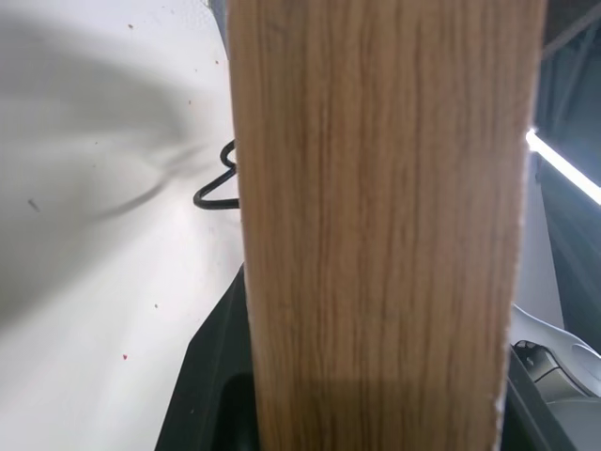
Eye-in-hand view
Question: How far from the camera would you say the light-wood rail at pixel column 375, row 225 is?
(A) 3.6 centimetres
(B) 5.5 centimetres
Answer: (B)

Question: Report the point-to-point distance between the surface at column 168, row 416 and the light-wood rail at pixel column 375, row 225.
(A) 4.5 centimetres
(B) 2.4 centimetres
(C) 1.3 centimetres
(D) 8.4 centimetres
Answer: (A)

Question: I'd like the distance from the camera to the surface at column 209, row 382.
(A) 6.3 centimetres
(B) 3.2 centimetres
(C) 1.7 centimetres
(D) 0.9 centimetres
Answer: (A)

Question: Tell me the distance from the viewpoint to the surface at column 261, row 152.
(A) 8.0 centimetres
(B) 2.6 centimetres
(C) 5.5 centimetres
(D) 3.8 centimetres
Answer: (C)

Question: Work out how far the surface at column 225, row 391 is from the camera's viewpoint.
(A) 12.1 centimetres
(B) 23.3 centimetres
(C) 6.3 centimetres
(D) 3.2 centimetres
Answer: (C)

